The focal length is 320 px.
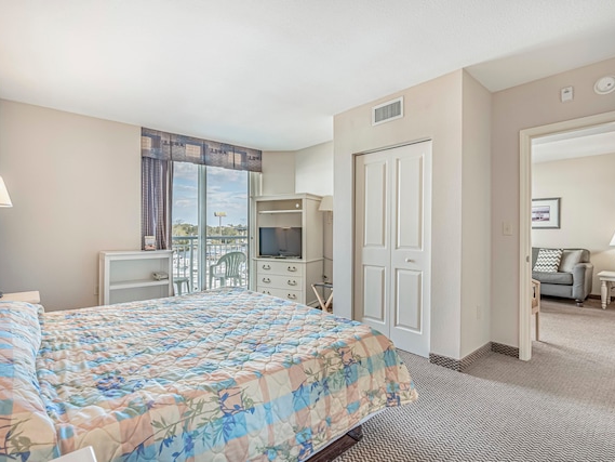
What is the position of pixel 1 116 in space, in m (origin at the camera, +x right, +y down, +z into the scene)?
(-3.10, -1.16, 3.16)

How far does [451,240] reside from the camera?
2.80m

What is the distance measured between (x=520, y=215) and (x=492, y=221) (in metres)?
0.24

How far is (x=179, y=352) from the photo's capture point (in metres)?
1.49

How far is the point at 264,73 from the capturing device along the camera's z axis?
272 cm

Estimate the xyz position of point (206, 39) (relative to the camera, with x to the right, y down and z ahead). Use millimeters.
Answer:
(-706, -1340, 2228)

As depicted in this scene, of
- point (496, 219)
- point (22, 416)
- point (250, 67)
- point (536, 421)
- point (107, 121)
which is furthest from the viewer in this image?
point (107, 121)

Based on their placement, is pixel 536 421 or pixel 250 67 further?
pixel 250 67

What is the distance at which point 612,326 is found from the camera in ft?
13.2

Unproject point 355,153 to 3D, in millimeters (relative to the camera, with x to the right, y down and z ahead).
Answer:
(518, -855, 3542)

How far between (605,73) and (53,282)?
18.1 ft

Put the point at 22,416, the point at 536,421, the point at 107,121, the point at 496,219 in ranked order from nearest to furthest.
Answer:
the point at 22,416 → the point at 536,421 → the point at 496,219 → the point at 107,121

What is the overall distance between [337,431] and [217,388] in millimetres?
635

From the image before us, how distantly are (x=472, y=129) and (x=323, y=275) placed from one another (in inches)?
114

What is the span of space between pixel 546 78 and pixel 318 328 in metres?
2.98

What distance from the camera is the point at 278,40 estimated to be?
226cm

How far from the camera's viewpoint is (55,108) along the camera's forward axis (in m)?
3.45

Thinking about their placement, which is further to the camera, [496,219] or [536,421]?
[496,219]

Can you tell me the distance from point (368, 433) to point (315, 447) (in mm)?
696

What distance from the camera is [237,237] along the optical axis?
5156 mm

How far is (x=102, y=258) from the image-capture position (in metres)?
3.60

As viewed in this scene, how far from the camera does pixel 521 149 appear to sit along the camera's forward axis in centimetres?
301

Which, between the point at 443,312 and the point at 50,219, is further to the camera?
the point at 50,219
